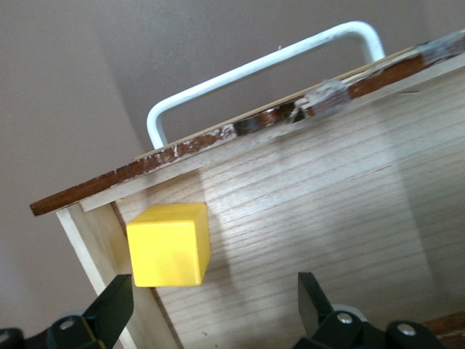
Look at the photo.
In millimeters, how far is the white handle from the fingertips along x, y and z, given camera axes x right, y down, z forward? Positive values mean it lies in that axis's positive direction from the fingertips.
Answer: (91, -152, 13)
